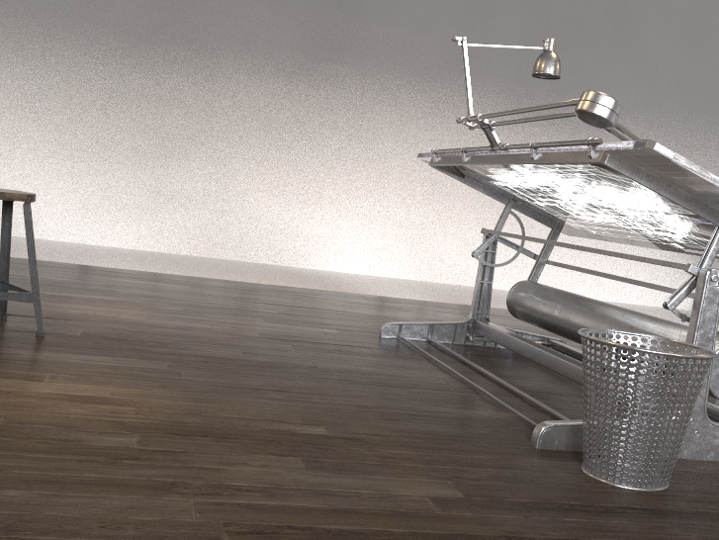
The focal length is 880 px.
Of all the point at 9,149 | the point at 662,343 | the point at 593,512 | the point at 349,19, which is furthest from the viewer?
the point at 349,19

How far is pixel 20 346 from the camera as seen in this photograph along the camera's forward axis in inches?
118

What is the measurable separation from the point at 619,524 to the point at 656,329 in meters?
1.25

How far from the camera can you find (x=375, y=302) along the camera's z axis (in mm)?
5690

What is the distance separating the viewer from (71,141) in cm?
694

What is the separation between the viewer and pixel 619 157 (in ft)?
8.58

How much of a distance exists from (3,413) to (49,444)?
0.25 meters

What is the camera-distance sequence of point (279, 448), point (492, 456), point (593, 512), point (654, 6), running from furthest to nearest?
1. point (654, 6)
2. point (492, 456)
3. point (279, 448)
4. point (593, 512)

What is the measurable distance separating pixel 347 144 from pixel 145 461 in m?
5.70

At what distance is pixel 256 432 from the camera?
2.34 metres

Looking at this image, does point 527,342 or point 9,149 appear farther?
point 9,149

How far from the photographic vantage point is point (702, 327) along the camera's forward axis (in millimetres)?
2667

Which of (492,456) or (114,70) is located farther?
(114,70)

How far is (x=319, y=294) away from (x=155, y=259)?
5.13 feet

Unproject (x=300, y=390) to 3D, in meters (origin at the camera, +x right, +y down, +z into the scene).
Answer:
(-0.20, 0.40, 2.91)

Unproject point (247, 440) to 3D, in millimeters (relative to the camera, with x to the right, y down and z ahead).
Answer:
(-290, 441, 2259)

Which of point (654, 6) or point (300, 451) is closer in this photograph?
point (300, 451)

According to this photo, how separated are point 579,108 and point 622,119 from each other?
596 cm

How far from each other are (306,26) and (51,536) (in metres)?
6.28

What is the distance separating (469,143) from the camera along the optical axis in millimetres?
7737

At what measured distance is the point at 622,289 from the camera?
8255mm

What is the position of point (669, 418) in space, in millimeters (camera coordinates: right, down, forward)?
(787, 379, 2276)

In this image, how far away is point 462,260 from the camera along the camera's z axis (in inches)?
309
